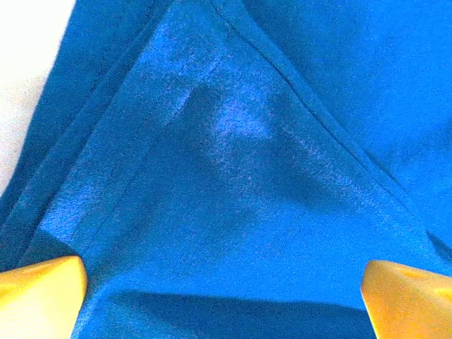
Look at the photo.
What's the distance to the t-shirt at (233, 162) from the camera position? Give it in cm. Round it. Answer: 10cm
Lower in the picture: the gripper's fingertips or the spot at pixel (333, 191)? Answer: the gripper's fingertips
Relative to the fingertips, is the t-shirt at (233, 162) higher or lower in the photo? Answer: higher
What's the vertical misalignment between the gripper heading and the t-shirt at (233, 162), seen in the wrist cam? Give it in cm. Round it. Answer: 3cm up
